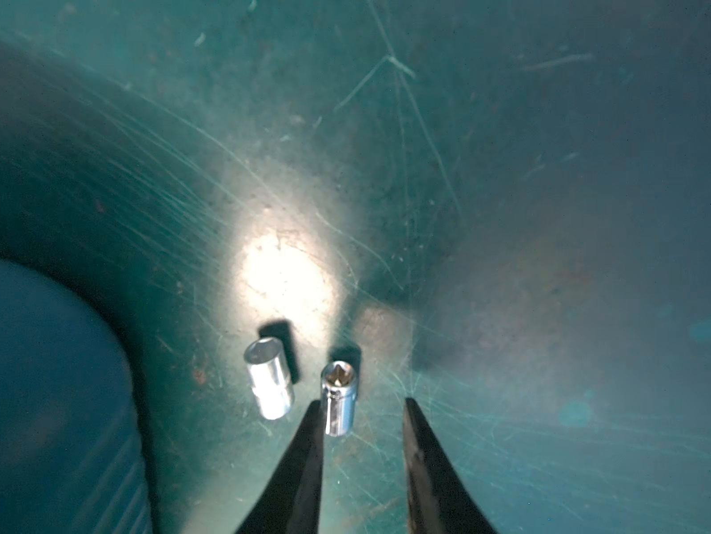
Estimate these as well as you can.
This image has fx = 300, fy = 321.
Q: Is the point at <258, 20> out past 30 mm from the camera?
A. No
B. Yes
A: B.
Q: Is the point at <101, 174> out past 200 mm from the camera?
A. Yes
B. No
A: B.
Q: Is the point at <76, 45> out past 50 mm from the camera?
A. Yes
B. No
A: A.
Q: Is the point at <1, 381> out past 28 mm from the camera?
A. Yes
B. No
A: A.
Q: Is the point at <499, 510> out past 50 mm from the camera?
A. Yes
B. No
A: A.
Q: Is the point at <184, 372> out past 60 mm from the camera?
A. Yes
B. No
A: A.
